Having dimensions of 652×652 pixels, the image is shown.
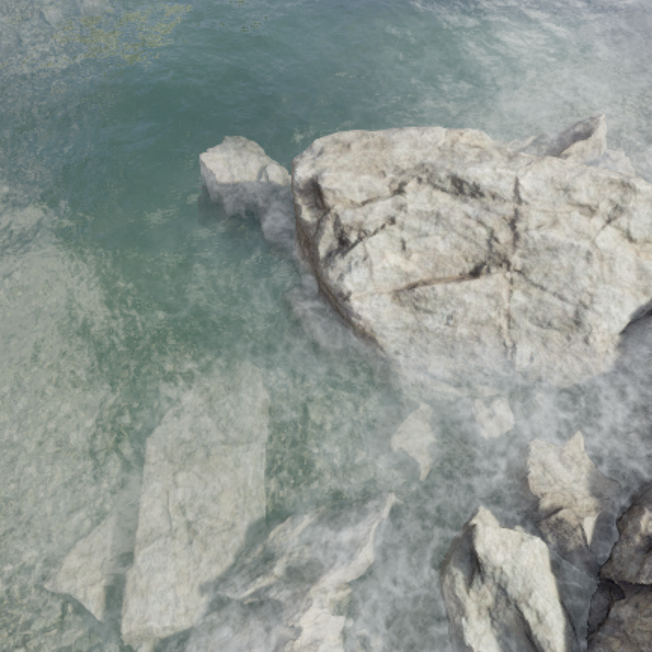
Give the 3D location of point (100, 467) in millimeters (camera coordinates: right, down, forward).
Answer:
(-4075, 2523, 8904)

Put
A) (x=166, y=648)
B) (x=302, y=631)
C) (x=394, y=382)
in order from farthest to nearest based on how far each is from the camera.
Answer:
1. (x=394, y=382)
2. (x=166, y=648)
3. (x=302, y=631)

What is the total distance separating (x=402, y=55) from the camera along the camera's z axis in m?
14.5

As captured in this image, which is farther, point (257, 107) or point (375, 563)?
point (257, 107)

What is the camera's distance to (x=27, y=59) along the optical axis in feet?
42.1

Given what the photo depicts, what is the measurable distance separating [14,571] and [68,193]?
26.3 ft

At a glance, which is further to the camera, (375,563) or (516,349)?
(516,349)

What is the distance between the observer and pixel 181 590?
7.66 meters

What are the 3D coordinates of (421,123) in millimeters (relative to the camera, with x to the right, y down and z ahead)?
(2647, -5626, 13012)

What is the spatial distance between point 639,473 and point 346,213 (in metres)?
6.19

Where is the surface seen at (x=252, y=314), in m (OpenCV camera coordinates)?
(-1.57, -0.27, 10.35)

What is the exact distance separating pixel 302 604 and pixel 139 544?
288cm

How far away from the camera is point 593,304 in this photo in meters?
8.18

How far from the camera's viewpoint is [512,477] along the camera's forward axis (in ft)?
25.6

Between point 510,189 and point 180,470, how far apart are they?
7357 millimetres

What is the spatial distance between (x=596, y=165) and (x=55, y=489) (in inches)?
508

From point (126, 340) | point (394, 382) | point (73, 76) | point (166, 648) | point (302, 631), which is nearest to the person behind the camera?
point (302, 631)

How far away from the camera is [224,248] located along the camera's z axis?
11.1 m

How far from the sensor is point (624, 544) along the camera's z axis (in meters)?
6.78

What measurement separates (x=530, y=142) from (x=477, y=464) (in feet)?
24.7

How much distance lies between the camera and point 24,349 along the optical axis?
986 centimetres

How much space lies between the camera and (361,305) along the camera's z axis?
802cm

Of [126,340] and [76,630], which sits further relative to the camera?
[126,340]
